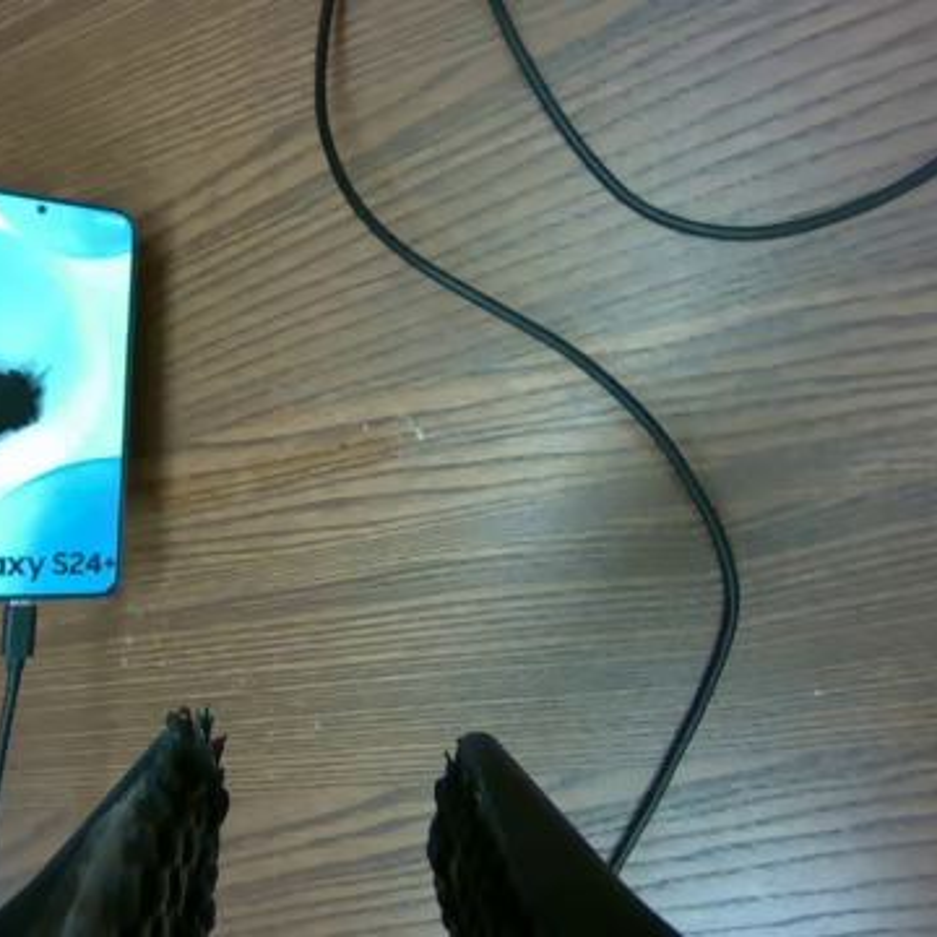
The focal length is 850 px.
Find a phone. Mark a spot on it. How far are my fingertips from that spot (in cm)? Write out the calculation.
Where the fingertips would meet: at (346, 775), depth ≈ 9.5 cm
Phone: at (35, 256), depth ≈ 33.3 cm
Ahead = object depth - fingertip depth = 33.3 - 9.5 = 23.8 cm
Right of the fingertips ≈ -12.4 cm
Down from the fingertips ≈ -11.7 cm
Distance = sqrt(ahead^2 + right^2 + down^2) = sqrt(23.8^2 + (-12.4)^2 + (-11.7)^2) = 29.3 cm
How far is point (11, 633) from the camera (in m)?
0.34
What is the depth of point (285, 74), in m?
0.35
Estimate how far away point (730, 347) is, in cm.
30.3
